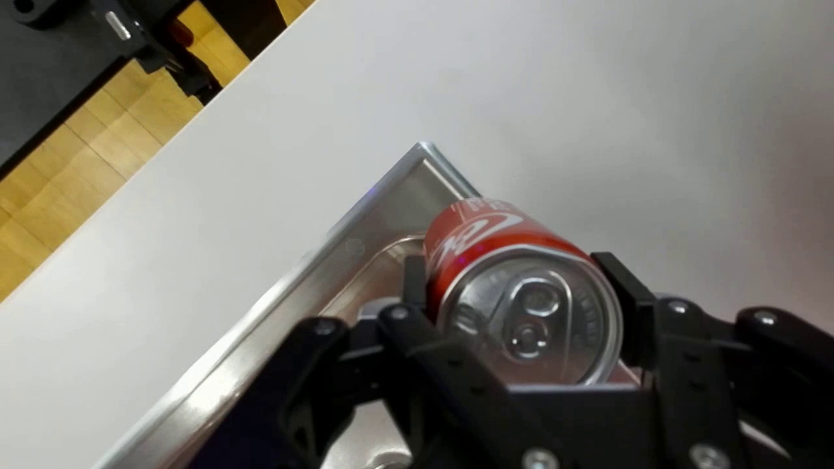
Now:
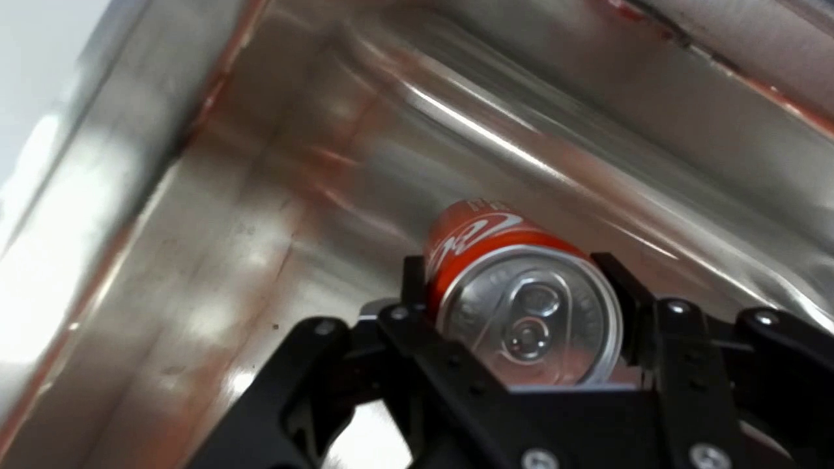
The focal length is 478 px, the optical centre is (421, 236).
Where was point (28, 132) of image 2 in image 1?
[240, 305]
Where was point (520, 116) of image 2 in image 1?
hidden
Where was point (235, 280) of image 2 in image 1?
hidden
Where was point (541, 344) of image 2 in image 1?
moved
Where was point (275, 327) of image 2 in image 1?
hidden
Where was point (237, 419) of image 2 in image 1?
on the gripper
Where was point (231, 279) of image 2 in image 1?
hidden
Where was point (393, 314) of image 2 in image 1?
on the gripper
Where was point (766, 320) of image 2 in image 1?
on the gripper
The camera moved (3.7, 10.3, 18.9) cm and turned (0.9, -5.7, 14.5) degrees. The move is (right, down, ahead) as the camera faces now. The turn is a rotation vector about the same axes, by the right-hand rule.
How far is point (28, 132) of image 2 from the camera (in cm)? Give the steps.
Match in image 1: (240, 305)
Lens distortion: small
With the camera's turn undone = (240, 305) rotated by (-0.9, 5.7, -14.5) degrees = (315, 347)
Disparity in x = 315 - 28 = 287 px
Pixels from centre = 315 - 421 = -106 px
Depth = (focal length · move right - pixels from centre · move ahead) / disparity = (478 · 3.7 - (-106) · 18.9) / 287 = (1768.6 - (-2003.4)) / 287 = 3772 / 287 = 13.1 cm
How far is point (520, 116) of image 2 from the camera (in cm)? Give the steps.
Match in image 1: hidden, so can't triangulate
Depth by eye ≈ 22.2 cm
